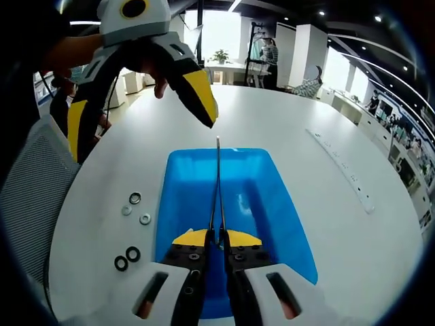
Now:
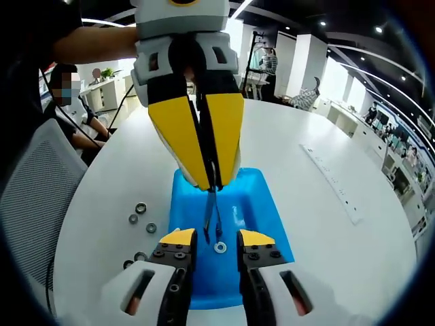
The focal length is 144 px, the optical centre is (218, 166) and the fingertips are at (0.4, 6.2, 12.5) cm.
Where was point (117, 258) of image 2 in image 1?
[110, 253]
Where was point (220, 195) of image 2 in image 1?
[222, 181]
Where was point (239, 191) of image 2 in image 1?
[243, 175]
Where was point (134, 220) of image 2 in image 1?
[128, 212]
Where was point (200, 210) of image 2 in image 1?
[200, 198]
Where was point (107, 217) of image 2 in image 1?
[101, 210]
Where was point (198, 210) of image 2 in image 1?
[198, 198]
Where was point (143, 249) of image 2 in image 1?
[136, 243]
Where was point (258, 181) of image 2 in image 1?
[265, 163]
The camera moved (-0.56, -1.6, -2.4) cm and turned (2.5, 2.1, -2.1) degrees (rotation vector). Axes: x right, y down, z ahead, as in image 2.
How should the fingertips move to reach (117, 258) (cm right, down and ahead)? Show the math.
Same point in image 1: (110, 253)
Lens distortion: too large to triangulate
Estimated depth ~ 12.3 cm
Right of the camera ~ -13.1 cm
Down from the camera ~ 12.0 cm
Offset = (right, down, depth) - fingertips = (-13.1, 12.0, 12.3) - (0.4, 6.2, 12.5) = (-13.5, 5.8, -0.2) cm
Between the fingers? no
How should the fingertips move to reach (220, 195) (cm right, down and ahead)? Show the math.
Same point in image 1: (222, 181)
Lens distortion: small
Without the rotation = (222, 181) rotated by (-2.5, -2.1, 2.1) degrees = (216, 187)
Parallax in y = 187 - 195 = -8 px, too small to triangulate
Estimated depth ~ 22.2 cm
Right of the camera ~ 0.3 cm
Down from the camera ~ 4.7 cm
Offset = (right, down, depth) - fingertips = (0.3, 4.7, 22.2) - (0.4, 6.2, 12.5) = (-0.1, -1.5, 9.7) cm
Between the fingers? no
